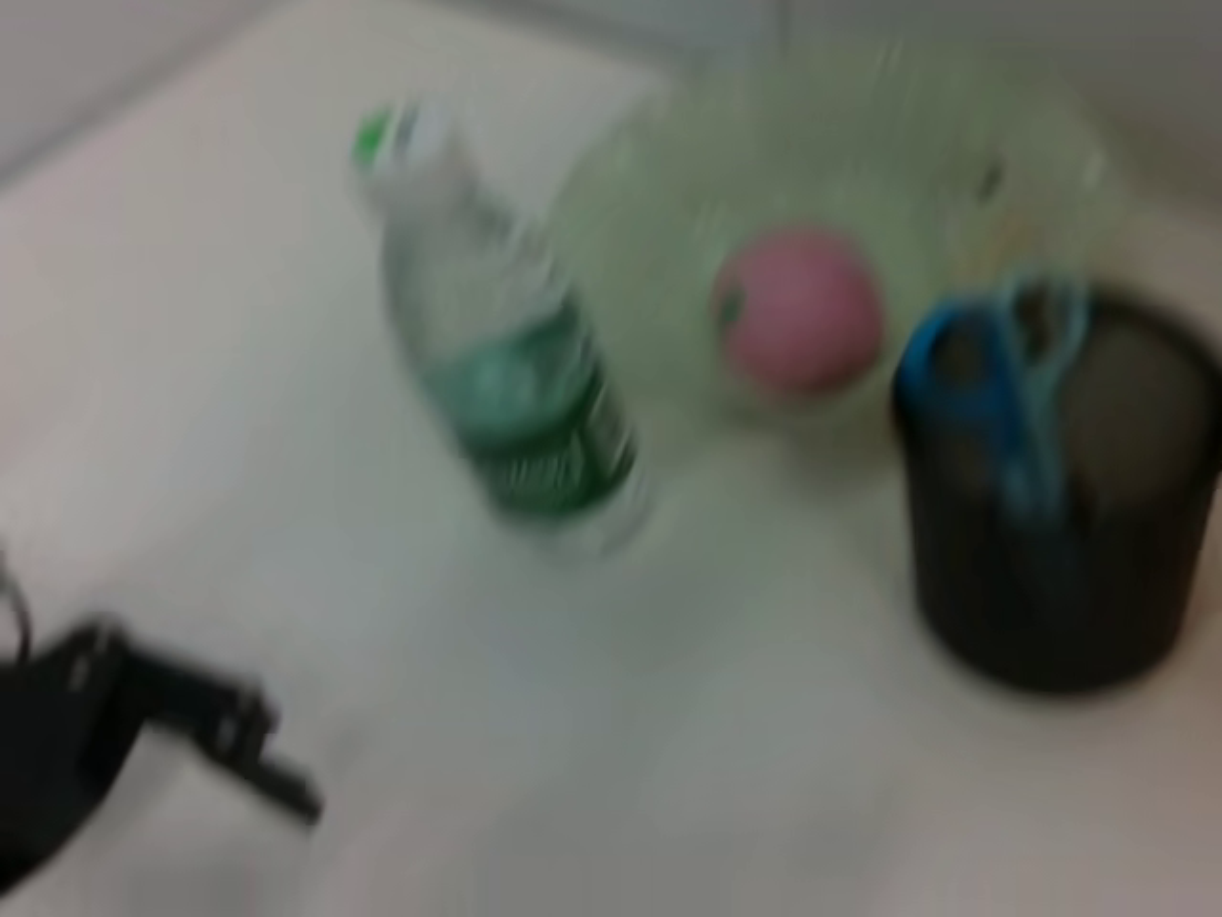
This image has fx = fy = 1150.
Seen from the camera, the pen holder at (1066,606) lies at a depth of 0.301 meters.
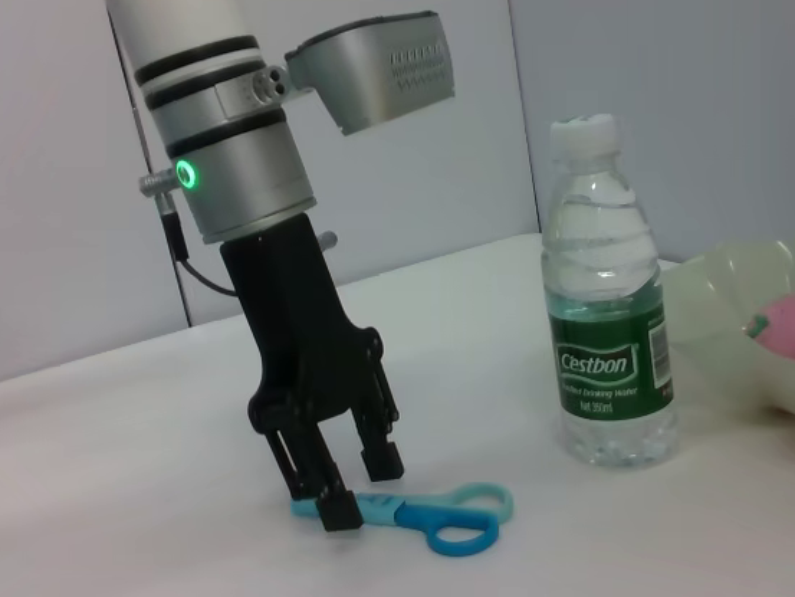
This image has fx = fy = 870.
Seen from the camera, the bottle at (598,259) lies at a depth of 0.424 meters.
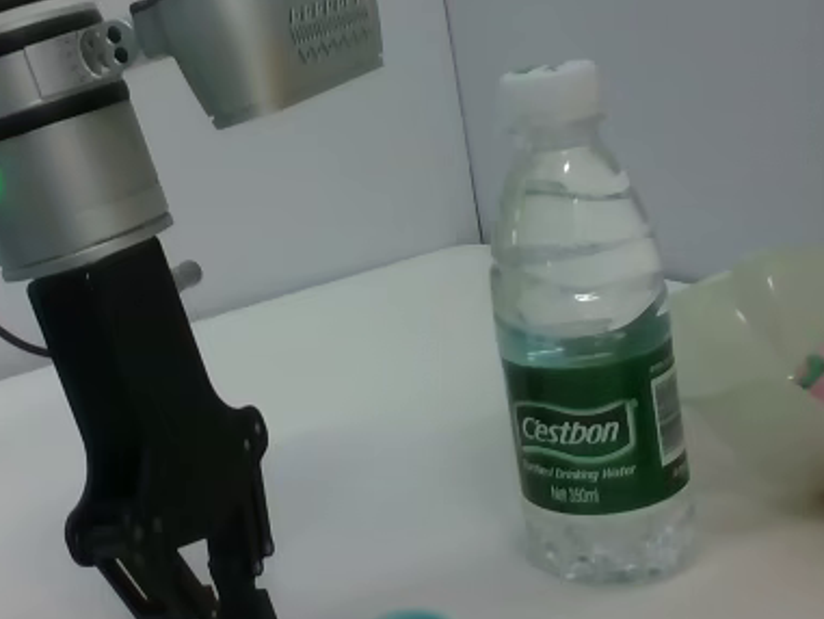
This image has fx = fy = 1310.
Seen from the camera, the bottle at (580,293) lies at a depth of 0.428 meters.
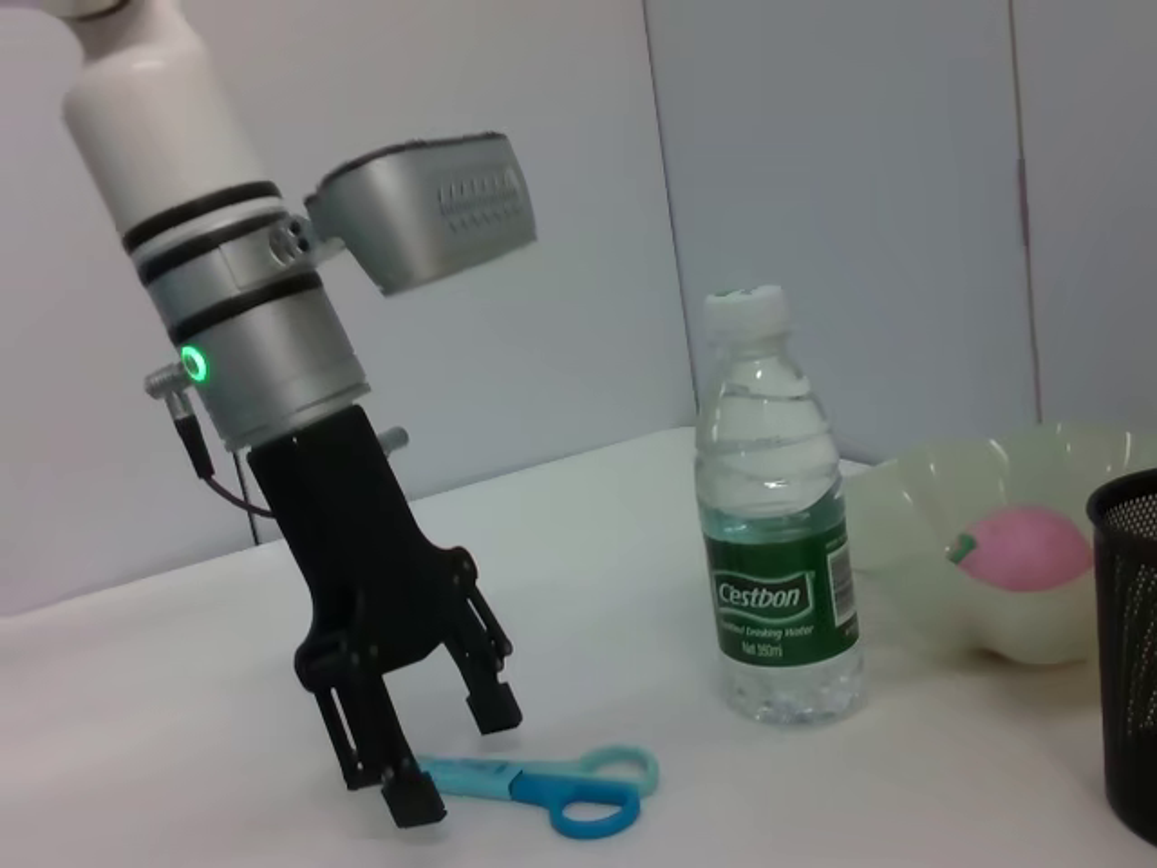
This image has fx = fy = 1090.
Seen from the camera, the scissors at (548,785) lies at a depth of 0.424 meters.
